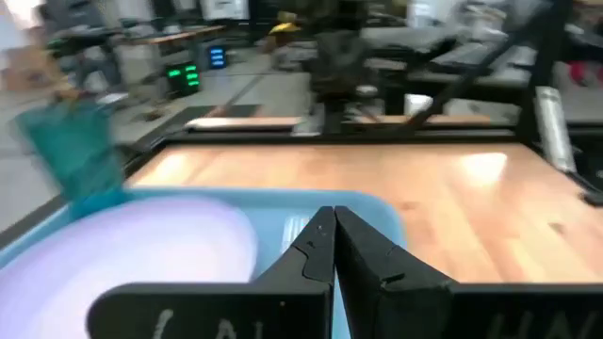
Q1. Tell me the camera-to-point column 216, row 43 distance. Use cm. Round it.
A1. 540

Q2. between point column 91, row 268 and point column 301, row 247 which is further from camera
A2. point column 91, row 268

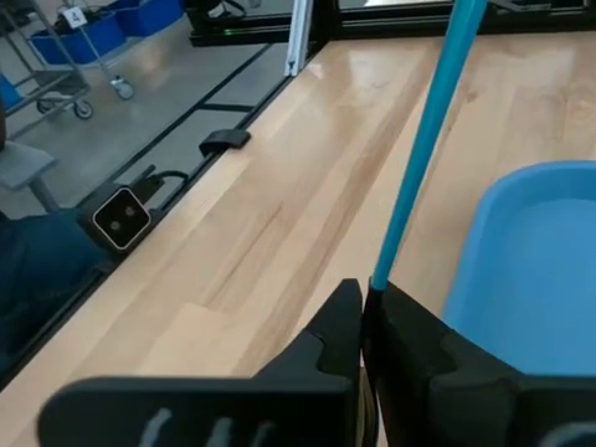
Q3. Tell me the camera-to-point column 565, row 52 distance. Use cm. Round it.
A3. 40

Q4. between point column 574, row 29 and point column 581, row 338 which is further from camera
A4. point column 574, row 29

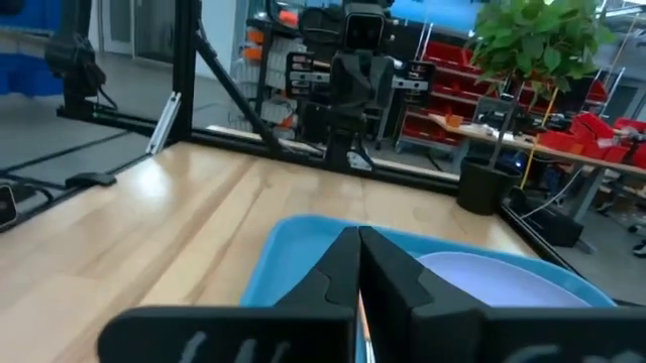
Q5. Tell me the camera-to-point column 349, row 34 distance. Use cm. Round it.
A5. 39

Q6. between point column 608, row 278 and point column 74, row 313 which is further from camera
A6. point column 608, row 278

